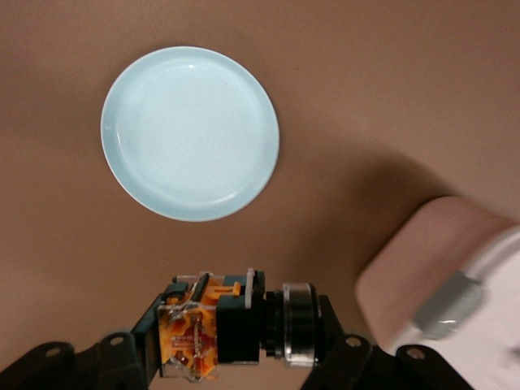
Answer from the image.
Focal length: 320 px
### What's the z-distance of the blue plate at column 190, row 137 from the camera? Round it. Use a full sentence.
The distance between the lens and the blue plate at column 190, row 137 is 34 cm.

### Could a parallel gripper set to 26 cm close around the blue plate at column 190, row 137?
Yes.

